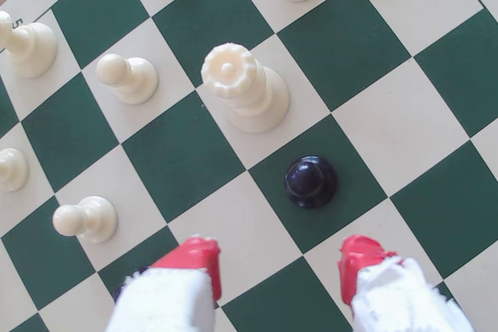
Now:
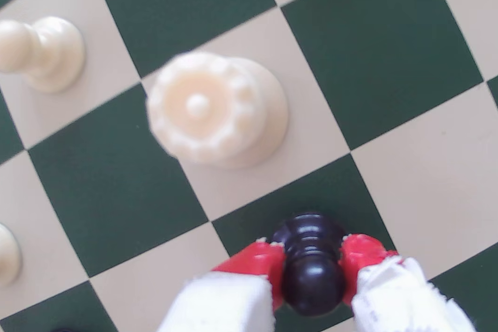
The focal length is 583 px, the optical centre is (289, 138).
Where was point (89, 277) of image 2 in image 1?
[167, 223]
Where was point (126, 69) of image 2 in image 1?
[185, 84]
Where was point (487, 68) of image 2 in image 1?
[412, 48]
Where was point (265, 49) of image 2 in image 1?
[270, 59]
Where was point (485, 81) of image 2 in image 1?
[412, 56]
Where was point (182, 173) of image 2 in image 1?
[226, 141]
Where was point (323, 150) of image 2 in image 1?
[313, 115]
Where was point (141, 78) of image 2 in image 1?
[195, 87]
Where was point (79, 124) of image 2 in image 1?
[156, 122]
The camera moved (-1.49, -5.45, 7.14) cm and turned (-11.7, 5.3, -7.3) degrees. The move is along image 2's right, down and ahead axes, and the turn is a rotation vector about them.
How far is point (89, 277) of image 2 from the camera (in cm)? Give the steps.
In image 1: (167, 223)
Lens distortion: too large to triangulate
Depth ~ 13.9 cm
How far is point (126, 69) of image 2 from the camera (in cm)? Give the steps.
In image 1: (185, 84)
Lens distortion: too large to triangulate
Depth ~ 13.5 cm
